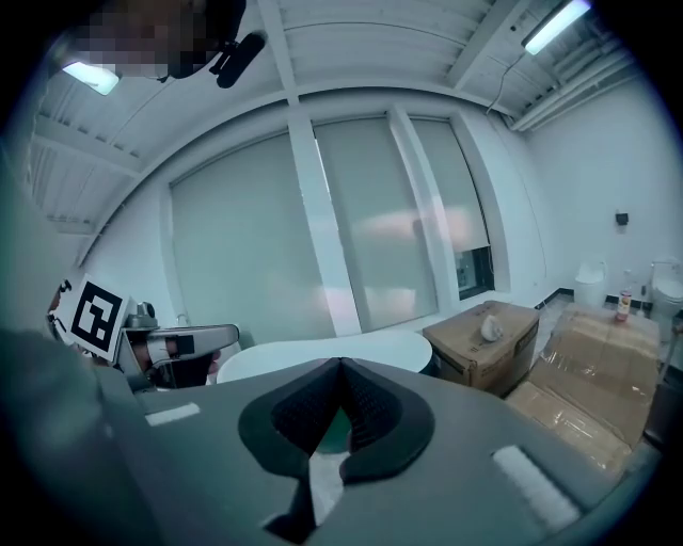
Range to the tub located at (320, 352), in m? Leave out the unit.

1.19

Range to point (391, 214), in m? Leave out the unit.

1.41

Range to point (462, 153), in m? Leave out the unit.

1.42

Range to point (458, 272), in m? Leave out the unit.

1.61

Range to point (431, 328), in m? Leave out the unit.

1.01

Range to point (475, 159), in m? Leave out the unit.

1.32

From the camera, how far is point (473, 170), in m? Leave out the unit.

1.40

